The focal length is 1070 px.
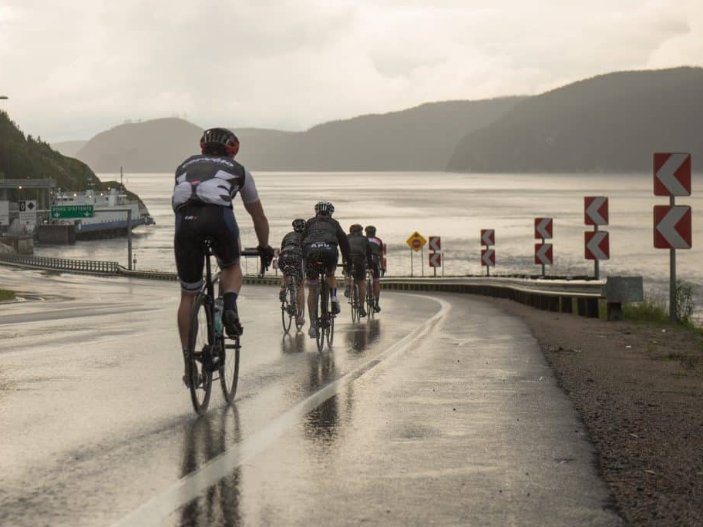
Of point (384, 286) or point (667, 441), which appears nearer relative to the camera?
point (667, 441)

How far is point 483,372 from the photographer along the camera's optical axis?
10177 millimetres

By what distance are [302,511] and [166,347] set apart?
7.03 meters

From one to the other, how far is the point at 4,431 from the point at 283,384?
3.12 m

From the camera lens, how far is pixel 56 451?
576 centimetres

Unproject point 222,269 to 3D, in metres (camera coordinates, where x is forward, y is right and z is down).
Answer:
(7.41, -0.90, 0.04)

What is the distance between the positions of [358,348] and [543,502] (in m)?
8.11

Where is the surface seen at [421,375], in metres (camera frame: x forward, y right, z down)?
(9.80, 0.64, 1.03)

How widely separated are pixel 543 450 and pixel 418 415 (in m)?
1.35

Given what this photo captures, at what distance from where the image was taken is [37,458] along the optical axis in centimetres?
560

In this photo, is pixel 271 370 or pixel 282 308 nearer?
pixel 271 370

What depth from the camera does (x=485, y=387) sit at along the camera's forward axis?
29.4 feet

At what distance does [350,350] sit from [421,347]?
3.08ft

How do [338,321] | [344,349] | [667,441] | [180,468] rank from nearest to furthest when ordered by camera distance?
[180,468]
[667,441]
[344,349]
[338,321]

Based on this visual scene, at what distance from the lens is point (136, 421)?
22.3 feet

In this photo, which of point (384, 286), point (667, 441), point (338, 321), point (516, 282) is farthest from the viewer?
point (384, 286)

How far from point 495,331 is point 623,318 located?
5.27 m

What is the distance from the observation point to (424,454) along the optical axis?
19.8 feet

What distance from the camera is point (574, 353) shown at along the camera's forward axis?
503 inches

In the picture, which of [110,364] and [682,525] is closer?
[682,525]

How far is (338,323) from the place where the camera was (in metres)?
18.3

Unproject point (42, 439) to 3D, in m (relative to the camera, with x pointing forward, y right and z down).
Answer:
(6.08, -1.76, 1.00)

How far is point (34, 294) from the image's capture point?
43.2 meters
